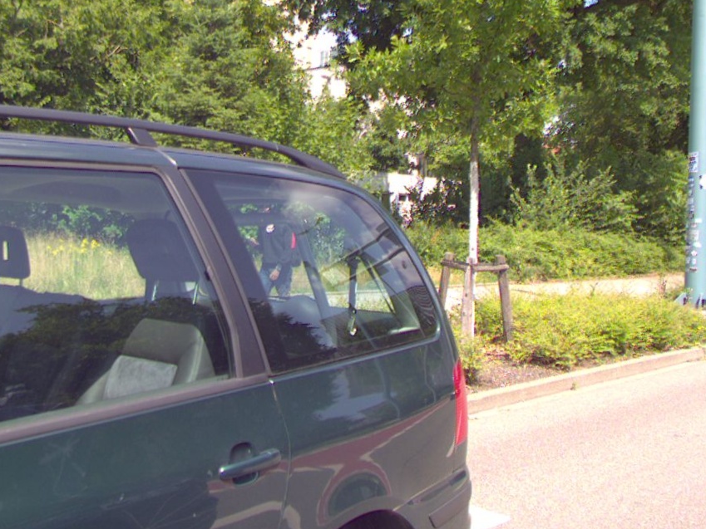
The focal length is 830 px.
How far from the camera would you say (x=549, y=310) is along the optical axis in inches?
401

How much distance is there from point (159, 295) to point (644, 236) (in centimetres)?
2598

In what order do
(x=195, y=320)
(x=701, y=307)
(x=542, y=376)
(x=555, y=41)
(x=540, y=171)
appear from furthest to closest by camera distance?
(x=540, y=171) > (x=555, y=41) > (x=701, y=307) > (x=542, y=376) > (x=195, y=320)

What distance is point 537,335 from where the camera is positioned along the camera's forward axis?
9265mm

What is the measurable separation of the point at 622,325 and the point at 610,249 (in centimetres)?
1473

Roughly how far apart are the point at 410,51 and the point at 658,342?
5.05 meters

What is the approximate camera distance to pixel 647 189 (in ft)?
97.4

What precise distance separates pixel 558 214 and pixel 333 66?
1738cm

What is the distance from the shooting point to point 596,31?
81.2 feet

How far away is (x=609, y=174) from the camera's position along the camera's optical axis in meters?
25.8

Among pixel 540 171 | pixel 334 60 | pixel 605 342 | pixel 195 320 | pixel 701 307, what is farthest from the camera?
pixel 540 171

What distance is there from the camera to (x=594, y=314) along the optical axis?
10196mm

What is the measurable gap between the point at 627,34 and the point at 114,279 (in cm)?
2522

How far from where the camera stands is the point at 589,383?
9063 millimetres

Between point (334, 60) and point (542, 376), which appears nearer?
point (542, 376)

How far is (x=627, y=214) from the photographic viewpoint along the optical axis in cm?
2590

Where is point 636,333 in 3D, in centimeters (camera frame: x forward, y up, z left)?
(1056, -77, -323)

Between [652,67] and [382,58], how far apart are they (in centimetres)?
1905

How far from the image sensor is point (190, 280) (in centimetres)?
370

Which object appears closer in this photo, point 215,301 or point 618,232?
point 215,301

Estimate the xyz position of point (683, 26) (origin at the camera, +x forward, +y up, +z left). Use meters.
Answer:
(26.50, 6.81, -9.50)

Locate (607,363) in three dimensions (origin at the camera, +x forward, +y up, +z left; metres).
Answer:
(9.70, -1.02, -2.67)

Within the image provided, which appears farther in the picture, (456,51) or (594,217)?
(594,217)
